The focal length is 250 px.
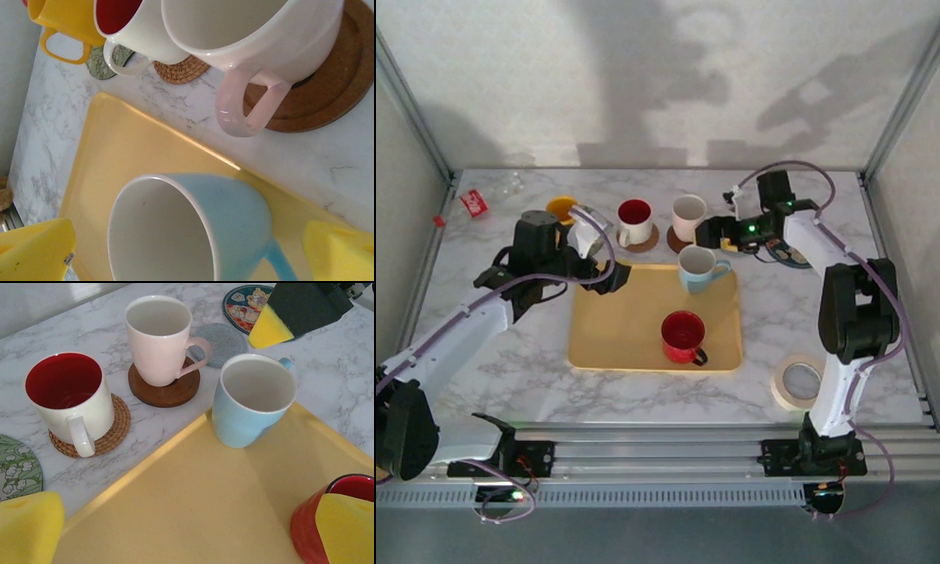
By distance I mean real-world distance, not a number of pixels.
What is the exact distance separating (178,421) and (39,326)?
0.999ft

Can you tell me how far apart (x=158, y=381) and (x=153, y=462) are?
0.118 meters

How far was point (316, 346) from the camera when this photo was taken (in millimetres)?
471

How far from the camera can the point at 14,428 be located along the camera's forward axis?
0.330 meters

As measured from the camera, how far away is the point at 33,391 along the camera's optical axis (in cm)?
27.4

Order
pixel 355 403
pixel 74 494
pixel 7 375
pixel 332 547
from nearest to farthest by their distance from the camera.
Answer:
1. pixel 332 547
2. pixel 74 494
3. pixel 7 375
4. pixel 355 403

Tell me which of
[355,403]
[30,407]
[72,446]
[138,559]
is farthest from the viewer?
[355,403]

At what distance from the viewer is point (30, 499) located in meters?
0.084

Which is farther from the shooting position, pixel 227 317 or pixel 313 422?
pixel 227 317

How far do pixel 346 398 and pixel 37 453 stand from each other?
465 millimetres

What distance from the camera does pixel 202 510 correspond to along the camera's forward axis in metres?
0.293

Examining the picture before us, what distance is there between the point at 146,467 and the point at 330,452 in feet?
0.828

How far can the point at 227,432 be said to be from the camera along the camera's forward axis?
305 millimetres

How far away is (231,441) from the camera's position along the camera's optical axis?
1.050ft

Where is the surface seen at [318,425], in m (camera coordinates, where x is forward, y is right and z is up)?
(0.365, 0.191, -0.003)

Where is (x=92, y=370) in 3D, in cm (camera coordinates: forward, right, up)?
(30.4, -11.4, 6.4)

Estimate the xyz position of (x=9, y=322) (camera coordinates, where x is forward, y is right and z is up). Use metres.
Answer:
(0.417, -0.294, 0.166)

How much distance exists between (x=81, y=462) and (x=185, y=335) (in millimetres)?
202

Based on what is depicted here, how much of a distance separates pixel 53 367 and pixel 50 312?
0.749ft

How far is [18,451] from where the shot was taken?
31.1 centimetres

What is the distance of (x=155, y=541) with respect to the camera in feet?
0.887

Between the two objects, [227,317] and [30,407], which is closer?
[30,407]

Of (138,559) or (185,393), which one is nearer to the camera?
(138,559)
